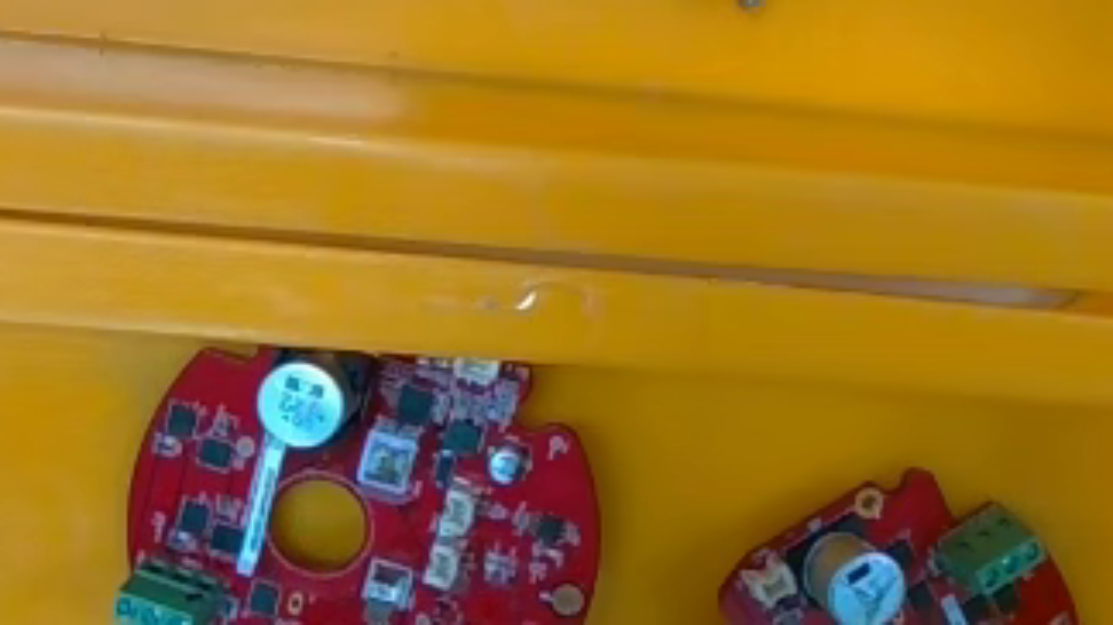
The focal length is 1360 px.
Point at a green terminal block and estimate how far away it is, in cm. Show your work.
Location: (991, 547)
Opposite edges: (959, 583), (1019, 522)
Span in the image = sqrt((1019 - 959)**2 + (583 - 522)**2) = 86 px
Real span ~ 1.8 cm
Depth = focal length * real span / span in the image = 1360 * 1.8 / 86 = 28.5 cm
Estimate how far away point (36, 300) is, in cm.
18.8
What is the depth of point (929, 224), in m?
0.203
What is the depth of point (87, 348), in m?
0.255
